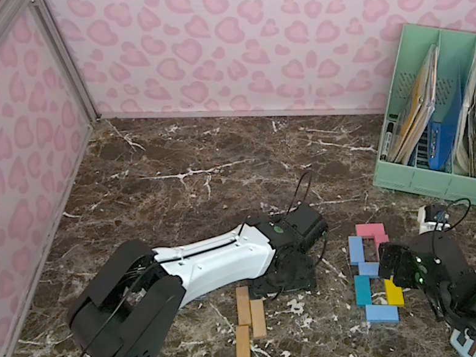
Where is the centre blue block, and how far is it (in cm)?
(374, 313), 88.0 cm
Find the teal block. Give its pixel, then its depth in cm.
(362, 283), 92.0 cm
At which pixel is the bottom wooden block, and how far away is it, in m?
(243, 342), 0.852 m
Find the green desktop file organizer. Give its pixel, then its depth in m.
(464, 117), 0.940 m
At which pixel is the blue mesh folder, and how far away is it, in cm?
(440, 149), 114.4 cm
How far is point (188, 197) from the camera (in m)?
1.073
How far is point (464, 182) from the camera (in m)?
1.006
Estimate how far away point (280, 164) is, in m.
1.137
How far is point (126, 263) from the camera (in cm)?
49.0
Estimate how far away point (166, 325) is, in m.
0.485
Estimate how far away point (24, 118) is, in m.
0.992
